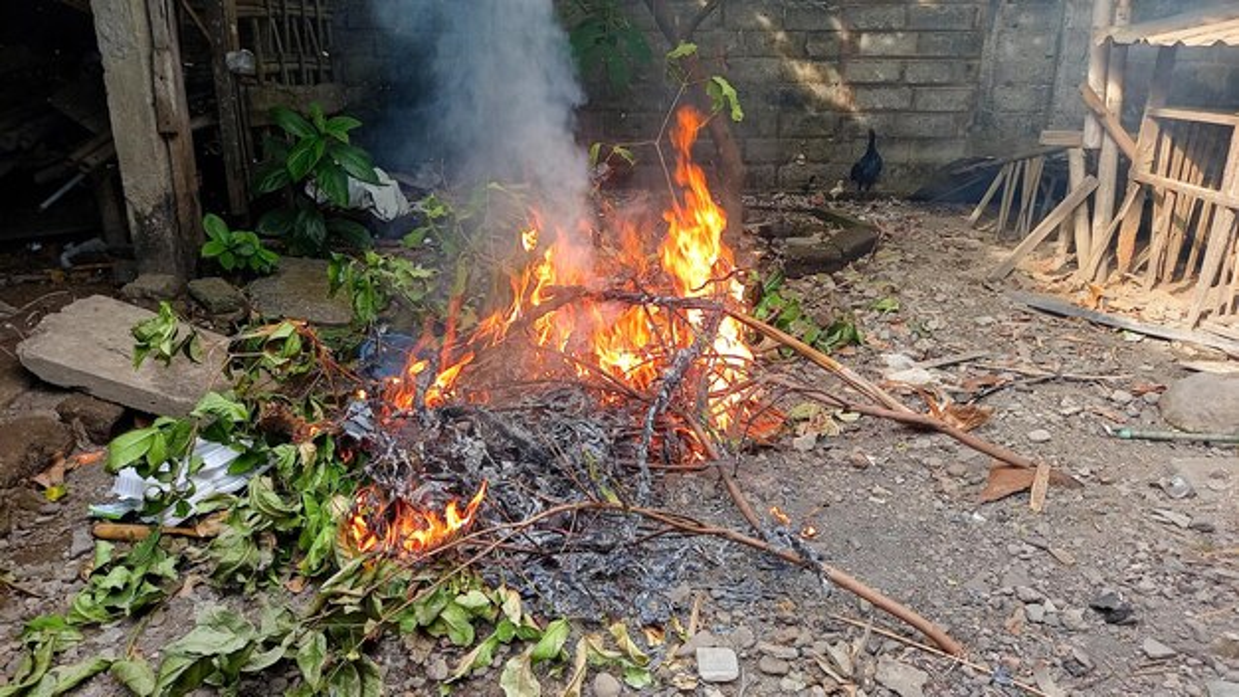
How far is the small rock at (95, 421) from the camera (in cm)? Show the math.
Opposite edges: (62, 399), (115, 432)
True size ~ 33.8 cm
Size in pixels = sqrt((115 - 62)**2 + (432 - 399)**2) = 62 px
Focal length ~ 820 px
Distance = focal length * true size / size in pixels = 820 * 33.8 / 62 = 447.0 cm
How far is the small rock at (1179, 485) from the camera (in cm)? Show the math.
Opposite edges: (1158, 486), (1193, 486)
True size ~ 16.9 cm
Size in pixels = 1193 - 1158 = 35 px
Distance = focal length * true size / size in pixels = 820 * 16.9 / 35 = 395.9 cm
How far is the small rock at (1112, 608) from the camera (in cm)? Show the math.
Opposite edges: (1098, 593), (1134, 624)
True size ~ 18.5 cm
Size in pixels = sqrt((1134 - 1098)**2 + (624 - 593)**2) = 48 px
Distance = focal length * true size / size in pixels = 820 * 18.5 / 48 = 316.0 cm
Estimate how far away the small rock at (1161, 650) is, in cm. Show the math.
Opposite edges: (1143, 640), (1176, 656)
True size ~ 13.3 cm
Size in pixels = sqrt((1176 - 1143)**2 + (656 - 640)**2) = 37 px
Distance = focal length * true size / size in pixels = 820 * 13.3 / 37 = 294.8 cm
